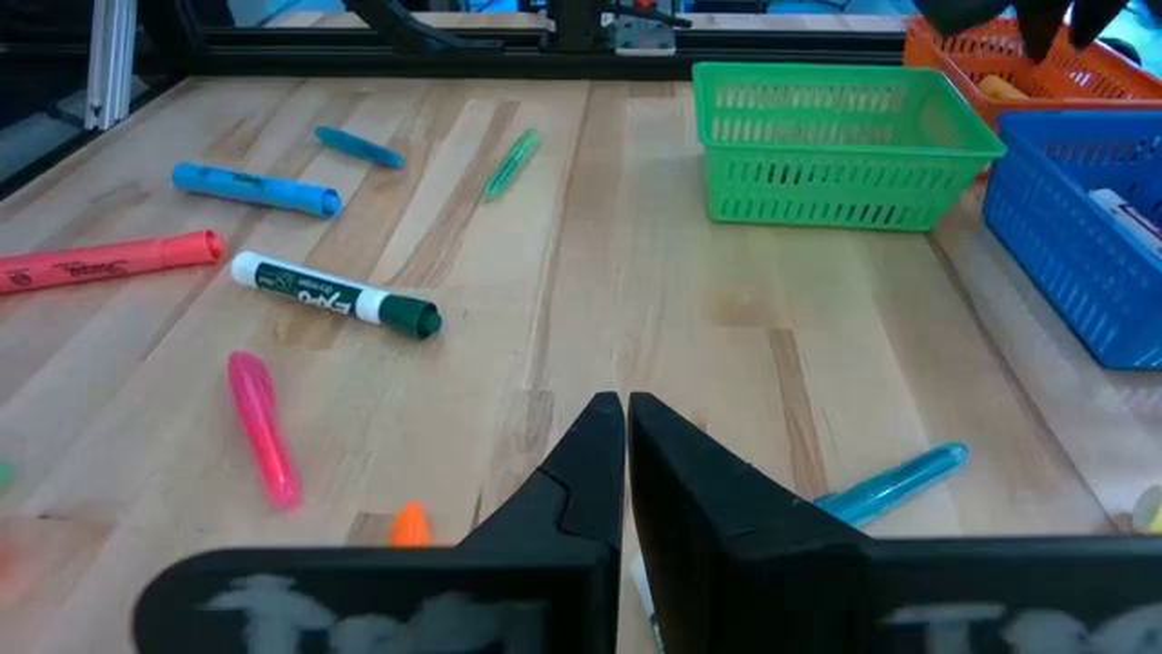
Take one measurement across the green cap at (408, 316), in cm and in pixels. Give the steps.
Physical size: about 2.9 cm
Edges: (380, 309), (440, 324)
Size in pixels = sqrt((440 - 380)^2 + (324 - 309)^2) = 62 px
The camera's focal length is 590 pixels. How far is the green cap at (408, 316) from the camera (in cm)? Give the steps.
Distance = focal length * physical size / size in pixels = 590 * 2.9 / 62 = 27.6 cm
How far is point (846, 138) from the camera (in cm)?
39.4
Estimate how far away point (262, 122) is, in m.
0.464
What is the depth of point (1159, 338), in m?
0.239
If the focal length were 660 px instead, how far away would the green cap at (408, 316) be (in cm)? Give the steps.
Distance = focal length * physical size / size in pixels = 660 * 2.9 / 62 = 30.9 cm
